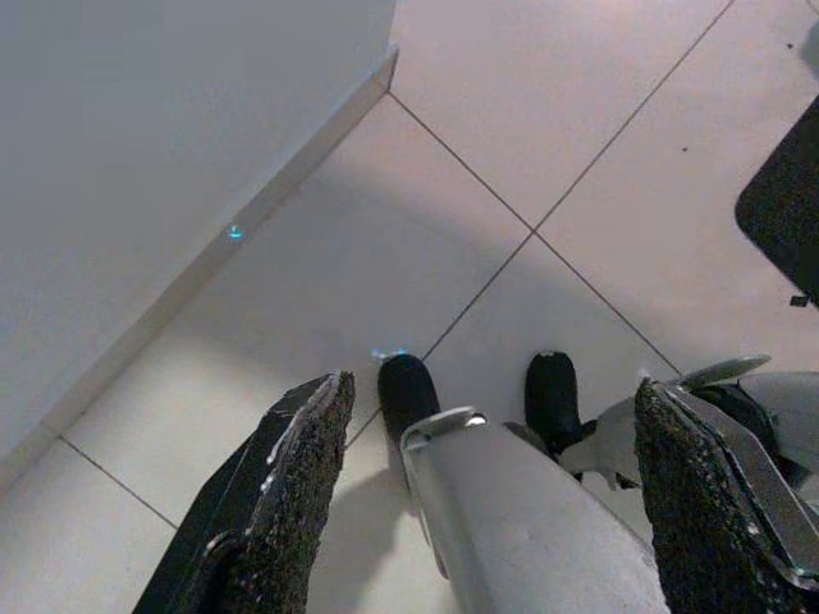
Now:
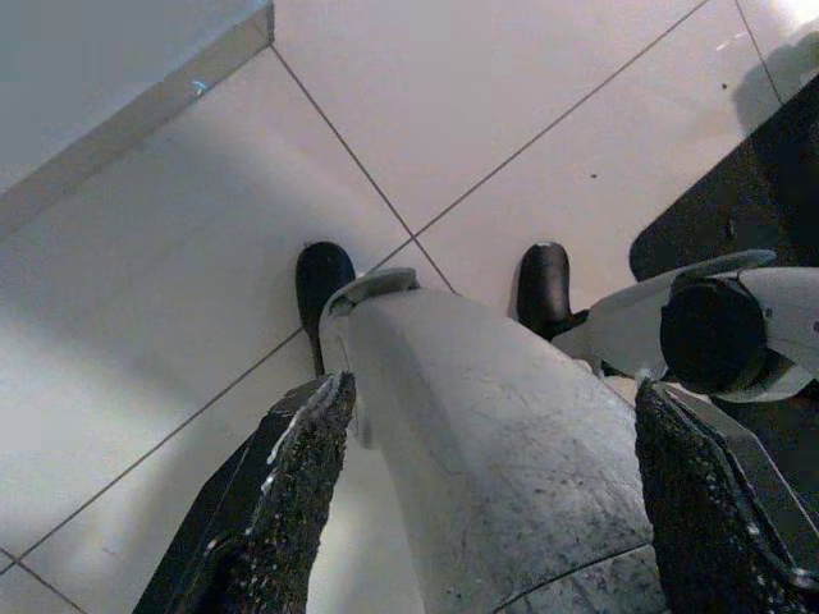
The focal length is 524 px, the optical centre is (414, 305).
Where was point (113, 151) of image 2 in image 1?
[279, 197]
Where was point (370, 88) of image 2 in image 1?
[471, 112]
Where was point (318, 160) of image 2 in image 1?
[439, 178]
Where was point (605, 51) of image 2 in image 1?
[667, 42]
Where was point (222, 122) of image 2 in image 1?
[357, 160]
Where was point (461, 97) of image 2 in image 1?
[549, 105]
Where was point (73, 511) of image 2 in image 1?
hidden
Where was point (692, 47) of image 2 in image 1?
[748, 22]
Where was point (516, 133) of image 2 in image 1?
[603, 125]
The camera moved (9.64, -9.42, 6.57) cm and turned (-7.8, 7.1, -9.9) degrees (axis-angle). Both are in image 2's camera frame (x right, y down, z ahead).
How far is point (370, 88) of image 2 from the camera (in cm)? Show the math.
Match in image 1: (471, 112)
Lens distortion: small
Without the rotation = (471, 112) rotated by (7.8, -7.1, 9.9) degrees = (448, 37)
Shift in x = 448 - 370 = 78 px
Pixels from centre = 448 - 414 = 34 px
Depth = (focal length * move right - pixels from centre * move ahead) / shift = (524 * 9.64 - 34 * 6.57) / 78 = (5051.36 - 223.38) / 78 = 4827.98 / 78 = 61.9 cm
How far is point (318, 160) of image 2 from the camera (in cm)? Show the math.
Match in image 1: (439, 178)
Lens distortion: small
Without the rotation = (439, 178) rotated by (7.8, -7.1, 9.9) degrees = (403, 101)
Shift in x = 403 - 318 = 85 px
Pixels from centre = 403 - 414 = -11 px
Depth = (focal length * move right - pixels from centre * move ahead) / shift = (524 * 9.64 - (-11) * 6.57) / 85 = (5051.36 - (-72.27)) / 85 = 5123.63 / 85 = 60.3 cm
